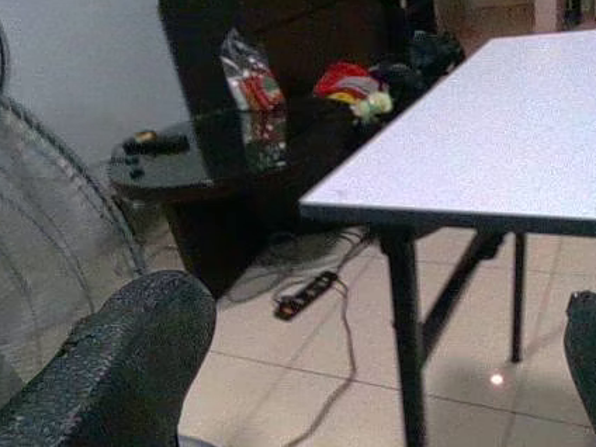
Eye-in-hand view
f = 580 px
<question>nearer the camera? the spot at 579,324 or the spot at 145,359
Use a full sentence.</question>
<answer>Of the spot at 145,359 and the spot at 579,324, the one nearer the lens is the spot at 145,359.</answer>
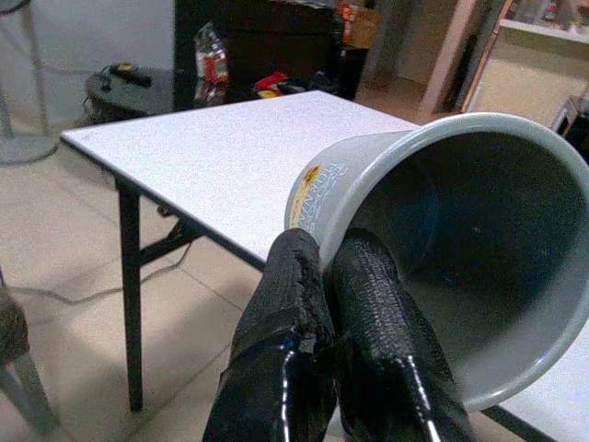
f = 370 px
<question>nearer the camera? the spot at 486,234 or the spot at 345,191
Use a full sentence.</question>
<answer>Of the spot at 345,191 and the spot at 486,234, the one nearer the lens is the spot at 345,191.</answer>
